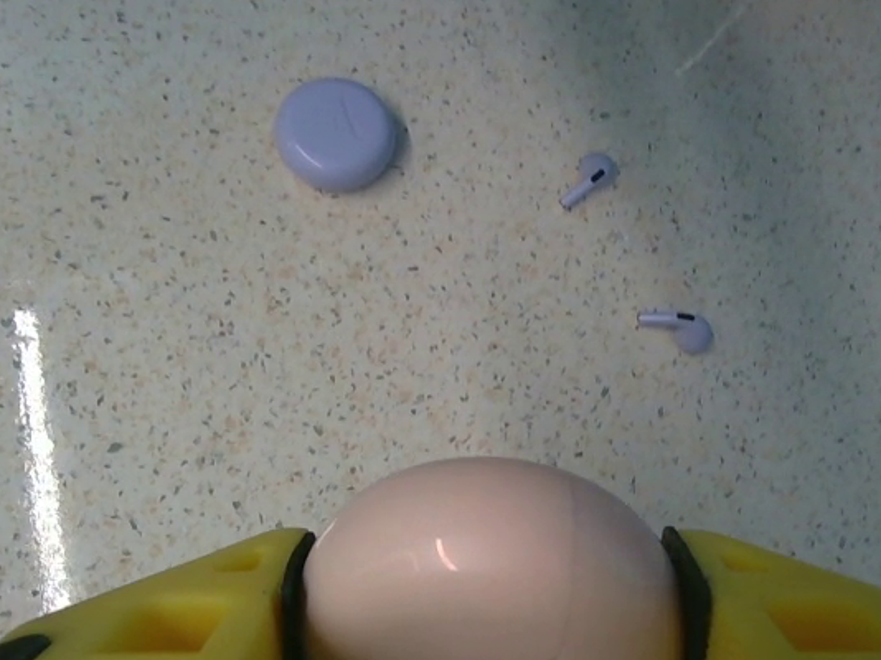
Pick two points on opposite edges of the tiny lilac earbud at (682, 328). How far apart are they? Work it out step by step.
True size ≈ 3.0 cm
Endpoints: (652, 310), (710, 345)
Apparent size = √((710 − 652)² + (345 − 310)²) = 68 px
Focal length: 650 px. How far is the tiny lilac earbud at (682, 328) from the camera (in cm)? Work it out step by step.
Distance from the camera = focal length × true size / apparent size = 650 × 3.0 / 68 = 28.7 cm
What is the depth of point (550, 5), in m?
0.326
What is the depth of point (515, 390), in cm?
26.9
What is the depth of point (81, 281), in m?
0.248
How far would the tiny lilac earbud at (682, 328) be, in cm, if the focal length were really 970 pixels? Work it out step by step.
Distance from the camera = focal length × true size / apparent size = 970 × 3.0 / 68 = 42.8 cm
